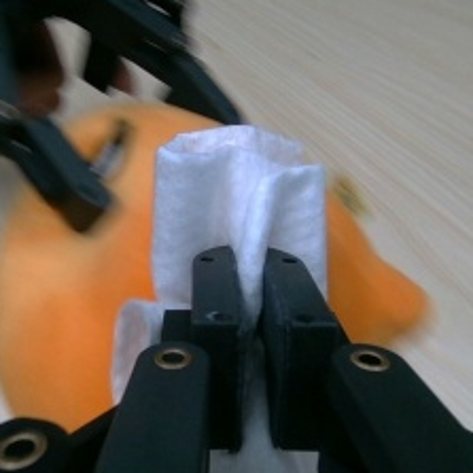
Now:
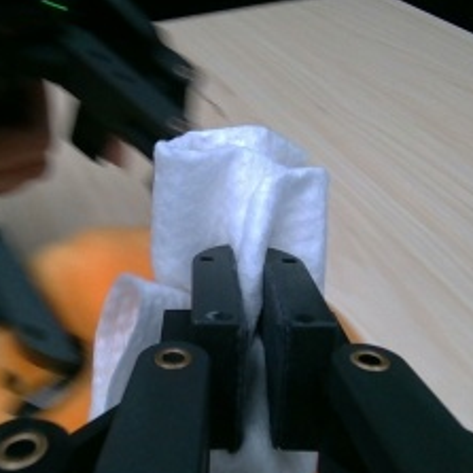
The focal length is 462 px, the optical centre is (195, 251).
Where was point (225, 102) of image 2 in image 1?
[214, 58]
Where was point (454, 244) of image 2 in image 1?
[455, 176]
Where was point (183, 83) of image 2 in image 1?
moved
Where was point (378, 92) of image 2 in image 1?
[373, 35]
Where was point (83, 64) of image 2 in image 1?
moved
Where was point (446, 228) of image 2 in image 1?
[446, 161]
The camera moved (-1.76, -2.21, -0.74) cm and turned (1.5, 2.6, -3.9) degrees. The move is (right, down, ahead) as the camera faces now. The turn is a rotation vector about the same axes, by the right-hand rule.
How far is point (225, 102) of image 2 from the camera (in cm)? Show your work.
In image 1: (214, 58)
Lens distortion: small
Corrected for the turn = (214, 58) rotated by (-1.5, -2.6, 3.9) degrees = (205, 73)
Parallax in y = 73 - 102 = -29 px
Pixels from centre = 73 - 251 = -178 px
Depth = (focal length · move down - pixels from centre · move ahead) / parallax = (462 · (-2.21) - (-178) · (-0.74)) / (-29) = (-1021.02 - 131.72) / (-29) = -1152.74 / (-29) = 39.7 cm
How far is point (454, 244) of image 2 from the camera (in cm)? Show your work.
In image 1: (455, 176)
Lens distortion: small
Corrected for the turn = (455, 176) rotated by (-1.5, -2.6, 3.9) degrees = (431, 207)
Parallax in y = 207 - 244 = -37 px
Pixels from centre = 207 - 251 = -44 px
Depth = (focal length · move down - pixels from centre · move ahead) / parallax = (462 · (-2.21) - (-44) · (-0.74)) / (-37) = (-1021.02 - 32.56) / (-37) = -1053.58 / (-37) = 28.5 cm
